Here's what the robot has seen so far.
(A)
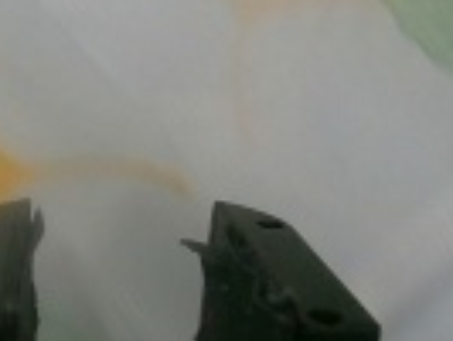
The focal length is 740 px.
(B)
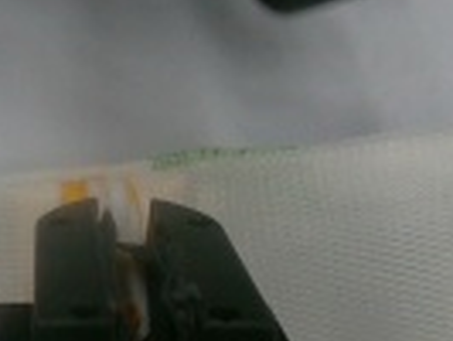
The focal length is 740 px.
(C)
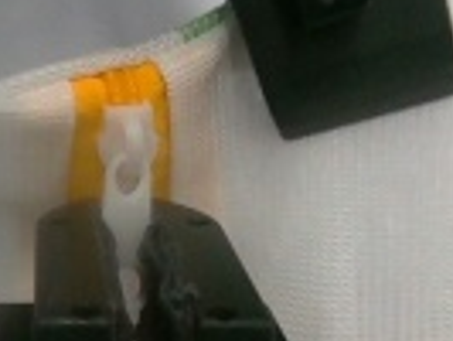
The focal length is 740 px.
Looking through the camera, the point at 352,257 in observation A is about 6 inches away.
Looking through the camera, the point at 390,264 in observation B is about 6 inches away.
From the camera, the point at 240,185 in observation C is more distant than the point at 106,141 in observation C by 1 inch.
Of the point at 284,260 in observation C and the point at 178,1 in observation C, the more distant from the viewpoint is the point at 178,1 in observation C.
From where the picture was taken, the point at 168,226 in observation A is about 6 inches away.
